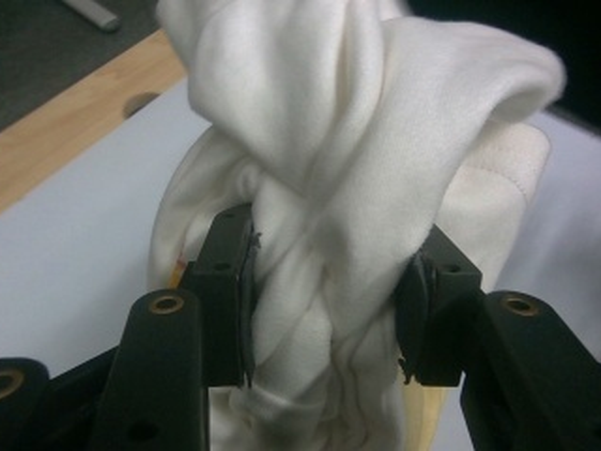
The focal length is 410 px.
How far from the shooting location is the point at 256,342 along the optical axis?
9.3 centimetres

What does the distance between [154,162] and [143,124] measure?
0.155ft

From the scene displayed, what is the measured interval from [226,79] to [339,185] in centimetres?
3.5

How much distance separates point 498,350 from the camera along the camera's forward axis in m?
0.064

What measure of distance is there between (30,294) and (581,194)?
0.480 m

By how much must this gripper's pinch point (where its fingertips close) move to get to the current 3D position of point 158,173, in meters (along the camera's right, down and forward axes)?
(-0.128, -0.053, 0.237)

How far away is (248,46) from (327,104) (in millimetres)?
23

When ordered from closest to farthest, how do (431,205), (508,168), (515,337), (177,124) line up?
(515,337) < (431,205) < (508,168) < (177,124)

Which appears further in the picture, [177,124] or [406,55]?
[177,124]

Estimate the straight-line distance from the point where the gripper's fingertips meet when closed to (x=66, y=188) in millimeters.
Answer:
300

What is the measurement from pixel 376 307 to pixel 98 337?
0.822 ft

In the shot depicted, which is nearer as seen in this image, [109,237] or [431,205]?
[431,205]

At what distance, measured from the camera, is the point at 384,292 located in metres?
0.089

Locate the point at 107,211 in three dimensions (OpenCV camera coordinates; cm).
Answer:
(-15.8, -1.2, 32.7)

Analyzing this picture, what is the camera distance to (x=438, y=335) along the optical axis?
7.8cm

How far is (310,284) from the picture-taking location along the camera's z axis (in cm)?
9.3

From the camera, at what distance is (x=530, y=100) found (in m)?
0.094

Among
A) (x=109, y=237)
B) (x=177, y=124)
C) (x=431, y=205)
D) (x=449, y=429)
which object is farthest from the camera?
(x=177, y=124)

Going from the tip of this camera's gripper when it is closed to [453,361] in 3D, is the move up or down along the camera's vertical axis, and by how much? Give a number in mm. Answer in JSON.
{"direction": "down", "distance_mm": 19}

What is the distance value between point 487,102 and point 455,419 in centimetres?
26.1

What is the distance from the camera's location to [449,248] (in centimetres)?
8.5

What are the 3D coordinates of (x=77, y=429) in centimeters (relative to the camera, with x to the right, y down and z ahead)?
(-3.4, 3.1, 6.0)

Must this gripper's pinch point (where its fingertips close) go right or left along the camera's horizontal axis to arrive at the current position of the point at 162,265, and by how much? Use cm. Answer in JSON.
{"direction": "left", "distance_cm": 4.3}

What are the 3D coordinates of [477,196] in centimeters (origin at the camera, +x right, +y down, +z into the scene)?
(4.4, -0.7, 10.4)

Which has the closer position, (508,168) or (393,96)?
(393,96)

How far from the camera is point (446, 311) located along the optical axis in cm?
7.7

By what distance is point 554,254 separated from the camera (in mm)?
357
